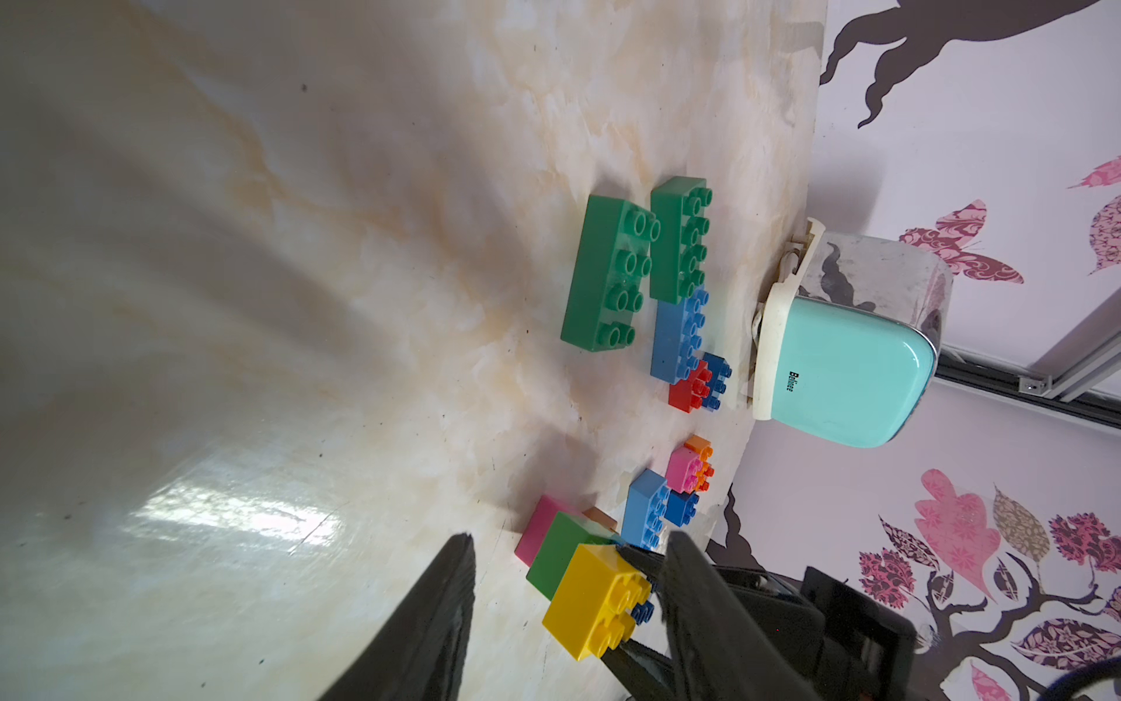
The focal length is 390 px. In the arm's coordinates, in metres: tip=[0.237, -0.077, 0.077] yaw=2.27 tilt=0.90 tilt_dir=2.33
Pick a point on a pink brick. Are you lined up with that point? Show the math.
Pink brick: at (550, 505)
Where the gripper would land, going straight down: (413, 446)
Offset right in the image ~ 0.064 m
Offset up in the image ~ -0.075 m
Image right, in the arm's axes = (cos(yaw), sin(yaw)) = (cos(2.27), sin(2.27)) = (-0.644, 0.765)
Image up, in the arm's axes = (-sin(yaw), cos(yaw)) = (-0.765, -0.644)
Move = offset right * image right + offset up * image up = 0.064 * (-0.644, 0.765) + (-0.075) * (-0.765, -0.644) = (0.016, 0.097) m
Target = tip + move = (0.237, -0.077) + (0.016, 0.097) = (0.253, 0.020) m
Length of the move = sqrt(0.016**2 + 0.097**2) = 0.098 m
Lined up (within 0.02 m)? 0.098 >= 0.02, so no
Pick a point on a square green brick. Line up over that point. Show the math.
Square green brick: at (574, 531)
Where the gripper would land, going straight down: (413, 446)
Offset right in the image ~ 0.052 m
Offset up in the image ~ -0.065 m
Image right, in the arm's axes = (cos(yaw), sin(yaw)) = (cos(2.27), sin(2.27)) = (-0.644, 0.765)
Image up, in the arm's axes = (-sin(yaw), cos(yaw)) = (-0.765, -0.644)
Move = offset right * image right + offset up * image up = 0.052 * (-0.644, 0.765) + (-0.065) * (-0.765, -0.644) = (0.016, 0.082) m
Target = tip + move = (0.237, -0.077) + (0.016, 0.082) = (0.253, 0.005) m
Length of the move = sqrt(0.016**2 + 0.082**2) = 0.084 m
Already lined up (within 0.02 m)? 0.084 >= 0.02, so no
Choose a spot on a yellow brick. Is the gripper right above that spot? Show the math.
Yellow brick: at (589, 621)
Where the gripper would land, going straight down: (413, 446)
Offset right in the image ~ 0.027 m
Offset up in the image ~ -0.067 m
Image right, in the arm's axes = (cos(yaw), sin(yaw)) = (cos(2.27), sin(2.27)) = (-0.644, 0.765)
Image up, in the arm's axes = (-sin(yaw), cos(yaw)) = (-0.765, -0.644)
Move = offset right * image right + offset up * image up = 0.027 * (-0.644, 0.765) + (-0.067) * (-0.765, -0.644) = (0.034, 0.064) m
Target = tip + move = (0.237, -0.077) + (0.034, 0.064) = (0.271, -0.013) m
Length of the move = sqrt(0.034**2 + 0.064**2) = 0.072 m
Lined up (within 0.02 m)? 0.072 >= 0.02, so no
